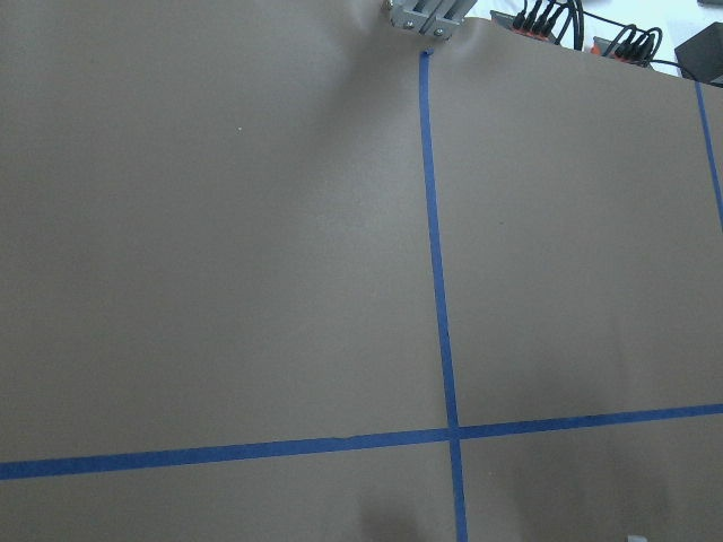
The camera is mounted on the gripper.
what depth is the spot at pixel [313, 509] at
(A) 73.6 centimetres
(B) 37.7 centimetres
B
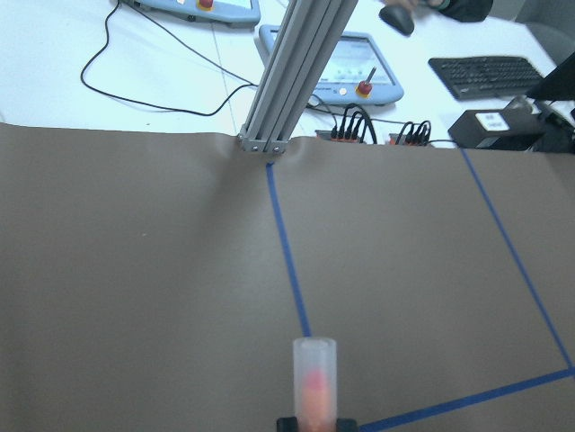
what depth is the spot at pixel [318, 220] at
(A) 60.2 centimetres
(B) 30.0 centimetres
A
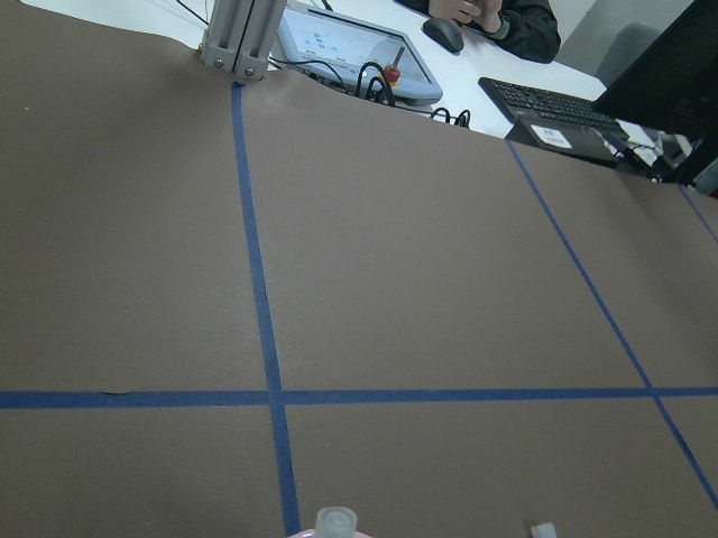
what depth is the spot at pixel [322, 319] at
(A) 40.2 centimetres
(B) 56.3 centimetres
A
